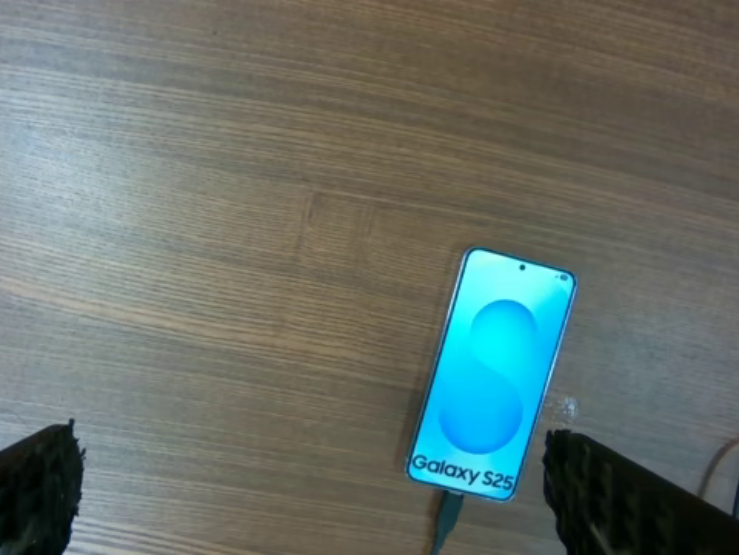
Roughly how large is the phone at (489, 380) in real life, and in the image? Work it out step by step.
True size ~ 14.5 cm
Endpoints: (459, 491), (523, 259)
Apparent size = sqrt((523 - 459)**2 + (491 - 259)**2) = 241 px
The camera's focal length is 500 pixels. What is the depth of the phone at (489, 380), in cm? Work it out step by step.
Distance from the camera = focal length * true size / apparent size = 500 * 14.5 / 241 = 30.1 cm
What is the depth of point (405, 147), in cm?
29.7
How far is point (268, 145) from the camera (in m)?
0.293
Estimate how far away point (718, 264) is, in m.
0.311
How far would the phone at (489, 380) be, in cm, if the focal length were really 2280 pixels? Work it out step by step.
Distance from the camera = focal length * true size / apparent size = 2280 * 14.5 / 241 = 137.2 cm
